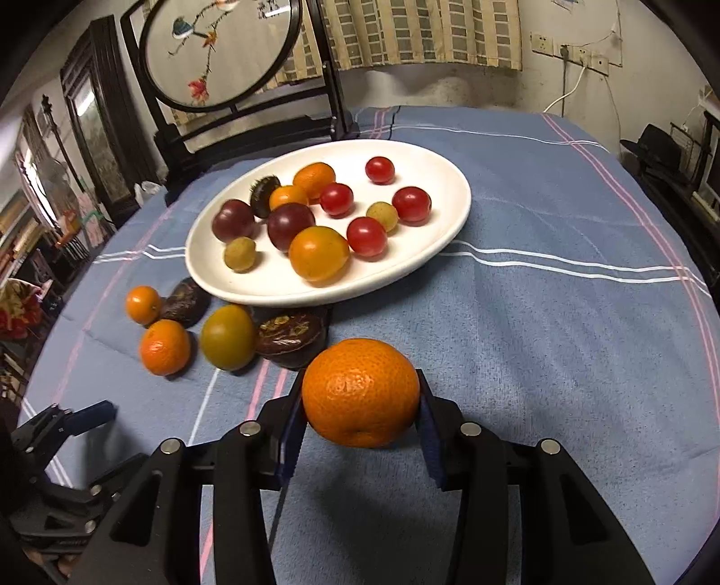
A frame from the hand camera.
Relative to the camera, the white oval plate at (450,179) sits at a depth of 0.221 metres.
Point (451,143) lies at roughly 0.328 metres from the camera.
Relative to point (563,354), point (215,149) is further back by 0.260 metres.
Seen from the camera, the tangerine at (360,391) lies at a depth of 0.090 metres.
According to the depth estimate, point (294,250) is 0.173 metres from the camera.
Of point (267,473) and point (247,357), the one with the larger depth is point (247,357).
